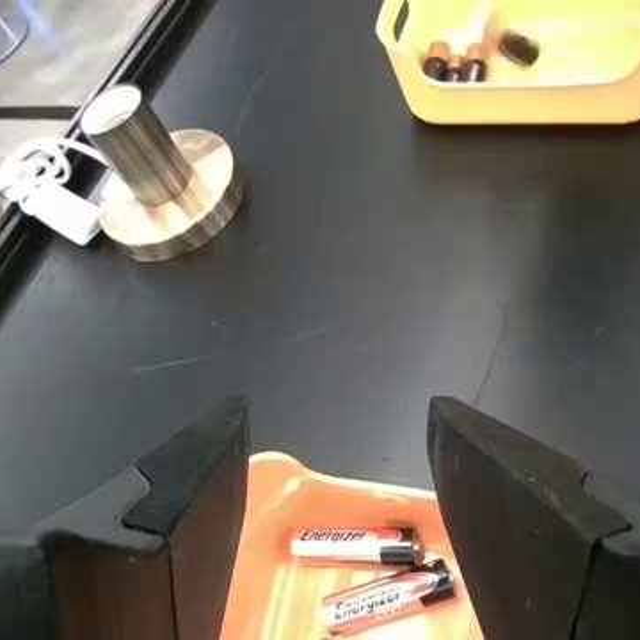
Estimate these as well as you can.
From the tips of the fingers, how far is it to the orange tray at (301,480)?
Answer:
12.6 cm
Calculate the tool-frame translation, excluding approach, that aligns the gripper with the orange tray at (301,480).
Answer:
left by 0.5 cm, down by 8.0 cm
